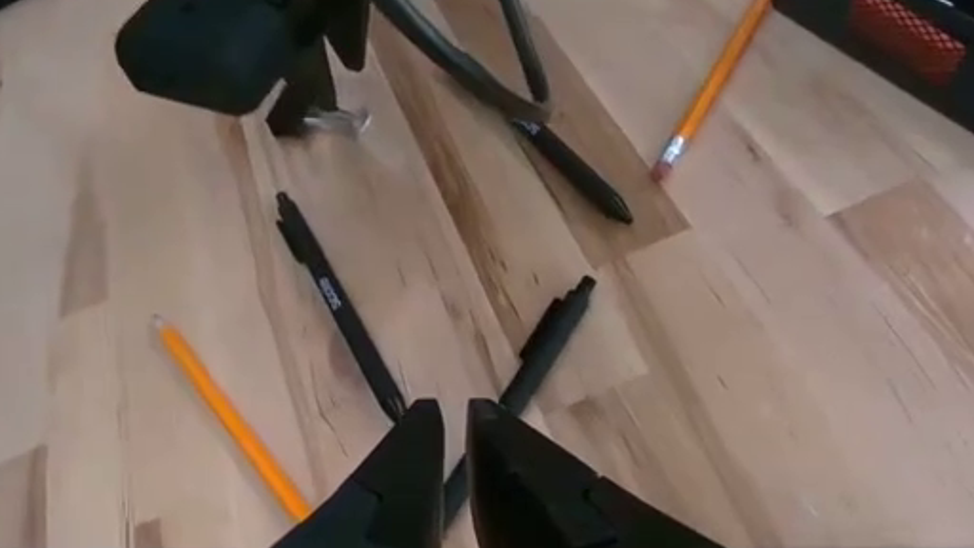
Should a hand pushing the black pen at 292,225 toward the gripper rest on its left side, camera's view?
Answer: yes
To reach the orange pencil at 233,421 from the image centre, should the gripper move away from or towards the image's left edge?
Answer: towards
